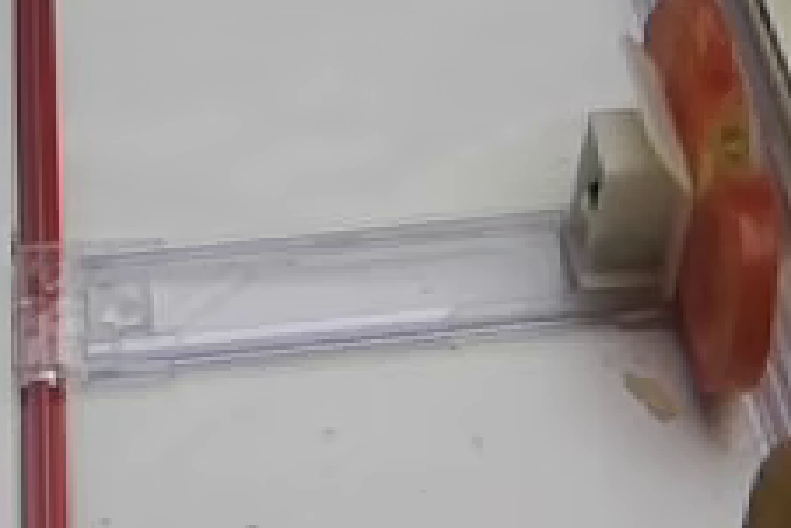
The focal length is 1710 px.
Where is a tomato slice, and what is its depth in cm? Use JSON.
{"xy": [729, 253], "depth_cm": 35.0}
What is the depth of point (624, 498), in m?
0.376
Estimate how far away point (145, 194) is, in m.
0.427
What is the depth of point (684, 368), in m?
0.394
